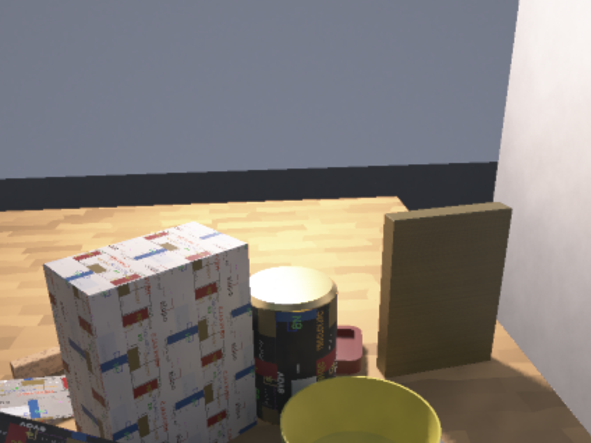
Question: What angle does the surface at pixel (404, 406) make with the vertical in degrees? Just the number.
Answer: 8

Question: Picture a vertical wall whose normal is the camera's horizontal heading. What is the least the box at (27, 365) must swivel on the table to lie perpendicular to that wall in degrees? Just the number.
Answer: 52

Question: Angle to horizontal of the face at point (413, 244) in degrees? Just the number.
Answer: 90

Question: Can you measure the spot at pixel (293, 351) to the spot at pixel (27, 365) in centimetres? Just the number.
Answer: 25.3

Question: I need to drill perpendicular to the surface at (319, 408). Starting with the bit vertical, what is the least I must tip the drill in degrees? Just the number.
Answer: 77

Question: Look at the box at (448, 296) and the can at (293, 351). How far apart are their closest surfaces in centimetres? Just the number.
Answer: 5.2

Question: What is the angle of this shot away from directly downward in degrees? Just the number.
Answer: 71

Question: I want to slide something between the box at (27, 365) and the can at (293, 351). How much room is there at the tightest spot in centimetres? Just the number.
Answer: 17.2

